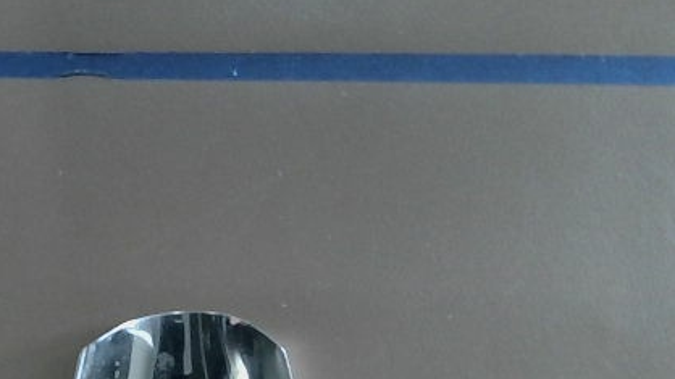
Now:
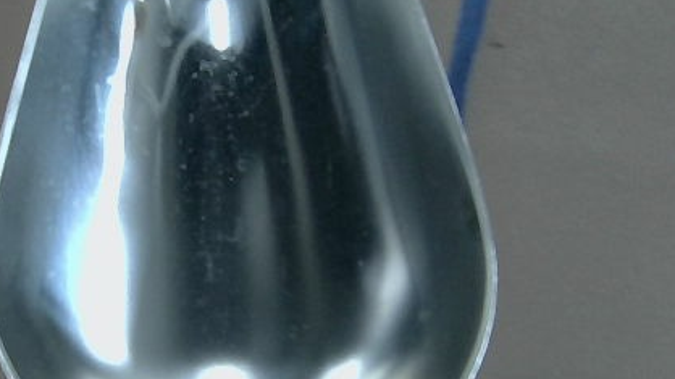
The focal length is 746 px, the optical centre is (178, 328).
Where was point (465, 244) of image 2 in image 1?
moved
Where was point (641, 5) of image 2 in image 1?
[88, 109]
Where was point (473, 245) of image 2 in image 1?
moved
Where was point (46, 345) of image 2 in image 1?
moved
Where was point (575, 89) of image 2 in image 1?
[37, 208]
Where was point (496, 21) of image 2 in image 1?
out of view
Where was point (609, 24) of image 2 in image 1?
[61, 133]
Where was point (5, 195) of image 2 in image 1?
moved
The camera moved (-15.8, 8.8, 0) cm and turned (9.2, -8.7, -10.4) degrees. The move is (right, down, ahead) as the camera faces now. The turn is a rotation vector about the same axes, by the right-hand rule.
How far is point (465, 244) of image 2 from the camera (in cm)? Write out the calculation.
Match in image 1: it moved, so can't triangulate
Depth by eye ~ 14.0 cm
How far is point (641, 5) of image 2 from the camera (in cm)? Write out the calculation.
Match in image 1: (88, 109)
Lens distortion: small
With the camera's turn undone = (88, 109) rotated by (-9.2, 8.7, 10.4) degrees = (231, 232)
Parallax in x = 231 - 641 = -410 px
Pixels from centre = 231 - 178 = 53 px
Depth = (focal length * move right - pixels from centre * move ahead) / parallax = (746 * (-15.8) - 53 * 0) / (-410) = (-11786.8 - 0) / (-410) = -11786.8 / (-410) = 28.7 cm
